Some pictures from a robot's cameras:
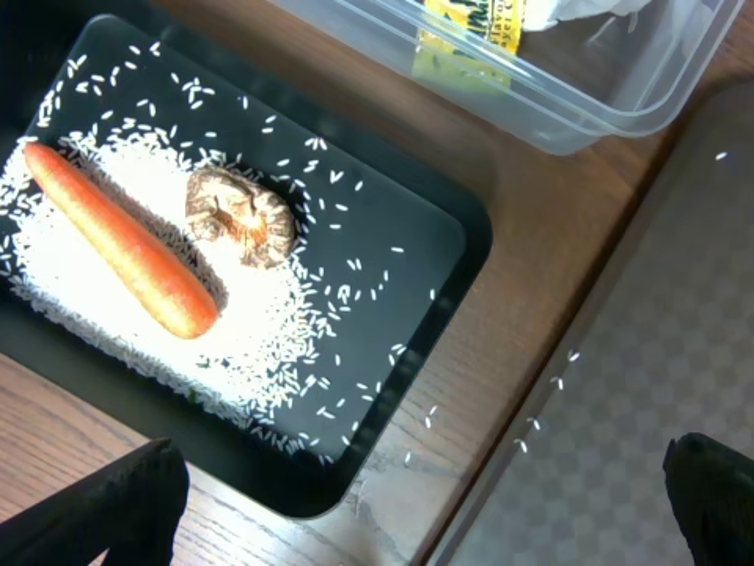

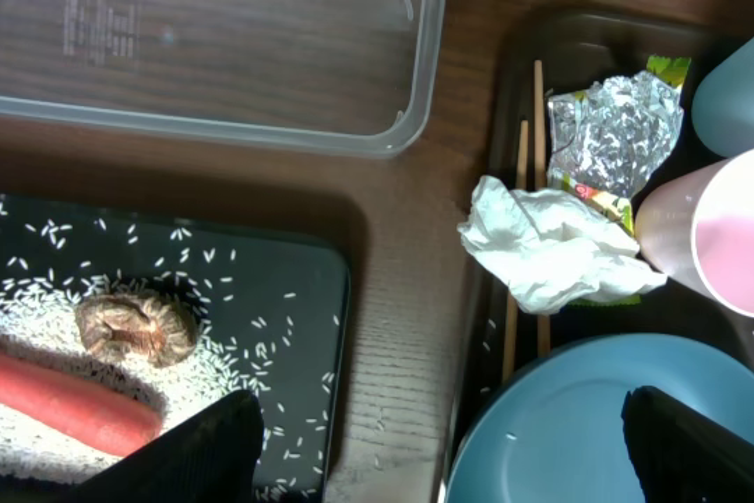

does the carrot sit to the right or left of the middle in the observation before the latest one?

left

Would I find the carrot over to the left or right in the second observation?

left

